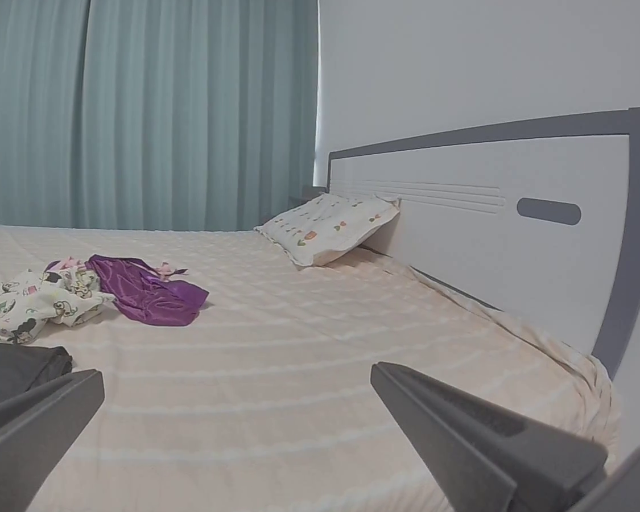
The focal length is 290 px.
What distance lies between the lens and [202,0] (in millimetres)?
1397

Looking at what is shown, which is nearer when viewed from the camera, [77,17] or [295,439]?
[295,439]

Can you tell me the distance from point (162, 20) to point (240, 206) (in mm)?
1365

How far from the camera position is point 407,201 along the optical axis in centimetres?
102.5

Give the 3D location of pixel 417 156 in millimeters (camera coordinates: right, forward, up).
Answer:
(336, 971, 320)

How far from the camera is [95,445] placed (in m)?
0.23

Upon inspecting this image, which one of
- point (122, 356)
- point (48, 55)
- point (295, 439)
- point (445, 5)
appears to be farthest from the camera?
point (48, 55)

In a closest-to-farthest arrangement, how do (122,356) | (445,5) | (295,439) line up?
(295,439)
(122,356)
(445,5)

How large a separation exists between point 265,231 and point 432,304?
2.987ft

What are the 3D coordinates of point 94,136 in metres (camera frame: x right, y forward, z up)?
(-1.361, 1.365, 0.737)

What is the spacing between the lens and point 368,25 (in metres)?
1.17

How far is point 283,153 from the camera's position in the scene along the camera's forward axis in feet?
6.16

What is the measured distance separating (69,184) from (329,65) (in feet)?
5.93

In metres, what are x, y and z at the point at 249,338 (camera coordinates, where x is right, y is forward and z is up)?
(-0.125, 0.532, -0.155)

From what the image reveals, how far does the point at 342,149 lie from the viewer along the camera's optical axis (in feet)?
5.03

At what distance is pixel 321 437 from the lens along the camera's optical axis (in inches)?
13.20

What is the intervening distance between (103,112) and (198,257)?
4.314ft

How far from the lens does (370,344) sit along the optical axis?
568mm

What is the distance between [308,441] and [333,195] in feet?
4.09

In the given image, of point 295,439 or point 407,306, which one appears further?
point 407,306

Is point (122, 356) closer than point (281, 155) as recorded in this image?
Yes

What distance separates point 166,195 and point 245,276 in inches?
45.63

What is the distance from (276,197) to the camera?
194.4cm
